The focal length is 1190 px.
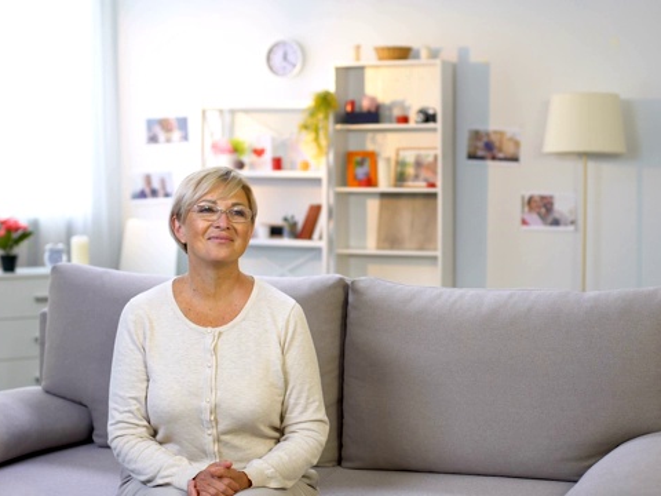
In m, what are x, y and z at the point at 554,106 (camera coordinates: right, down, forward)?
(1.16, -0.73, 6.14)

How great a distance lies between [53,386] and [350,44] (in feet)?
12.8

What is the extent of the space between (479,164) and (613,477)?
14.1ft

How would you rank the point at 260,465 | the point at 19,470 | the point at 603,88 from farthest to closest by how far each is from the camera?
the point at 603,88 → the point at 19,470 → the point at 260,465

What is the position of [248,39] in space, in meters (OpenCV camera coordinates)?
(-0.48, -1.23, 7.02)

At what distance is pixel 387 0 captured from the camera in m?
6.70

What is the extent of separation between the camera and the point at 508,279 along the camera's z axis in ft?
21.7

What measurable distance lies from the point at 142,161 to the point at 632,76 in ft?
9.70

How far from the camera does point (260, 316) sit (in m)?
2.71

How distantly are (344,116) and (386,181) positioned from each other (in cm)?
43

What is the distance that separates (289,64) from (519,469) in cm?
439

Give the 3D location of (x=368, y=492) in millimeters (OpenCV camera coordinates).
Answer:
(89, 577, 2810)

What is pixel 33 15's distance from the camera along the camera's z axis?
21.9 ft

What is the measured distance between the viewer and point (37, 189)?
6.71 m

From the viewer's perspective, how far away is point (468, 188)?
662 centimetres

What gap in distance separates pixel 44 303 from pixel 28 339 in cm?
21

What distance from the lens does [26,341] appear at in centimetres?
609

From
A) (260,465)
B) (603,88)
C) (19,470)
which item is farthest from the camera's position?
(603,88)

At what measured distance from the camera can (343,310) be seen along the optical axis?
3.12 m

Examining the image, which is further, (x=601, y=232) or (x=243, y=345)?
(x=601, y=232)

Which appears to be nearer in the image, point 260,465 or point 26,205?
point 260,465

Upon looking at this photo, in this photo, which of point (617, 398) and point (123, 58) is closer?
point (617, 398)

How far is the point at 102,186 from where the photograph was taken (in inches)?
279
